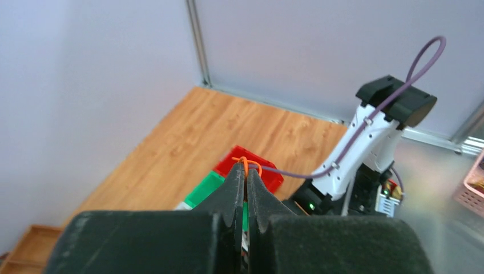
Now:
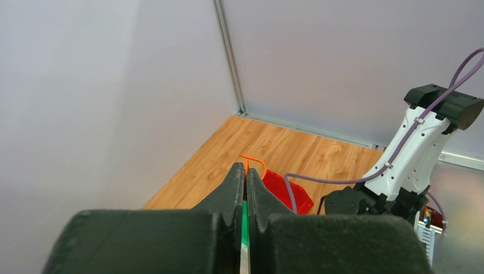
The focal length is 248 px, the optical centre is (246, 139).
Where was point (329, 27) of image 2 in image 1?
out of view
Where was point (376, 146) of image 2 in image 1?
[343, 121]
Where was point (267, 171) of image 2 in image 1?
[236, 146]
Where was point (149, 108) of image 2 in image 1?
[99, 75]
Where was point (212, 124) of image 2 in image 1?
[174, 95]
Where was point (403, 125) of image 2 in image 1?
moved
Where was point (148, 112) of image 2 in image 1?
[97, 79]
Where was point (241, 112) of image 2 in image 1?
[205, 83]
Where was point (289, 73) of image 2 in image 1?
[258, 43]
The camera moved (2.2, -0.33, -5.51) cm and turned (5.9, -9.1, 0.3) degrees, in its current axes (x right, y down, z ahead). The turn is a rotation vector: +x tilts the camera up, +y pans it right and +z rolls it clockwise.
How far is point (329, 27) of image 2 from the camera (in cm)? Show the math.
Match in image 1: out of view, so can't triangulate
Depth ≈ 80.3 cm
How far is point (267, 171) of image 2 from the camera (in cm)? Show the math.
Match in image 1: (236, 146)
Lens distortion: small
Without the rotation = (236, 146) rotated by (-5.9, 9.1, -0.3) degrees = (276, 172)
Disparity in x = 276 - 267 = 9 px, too small to triangulate
Depth ≈ 82.5 cm
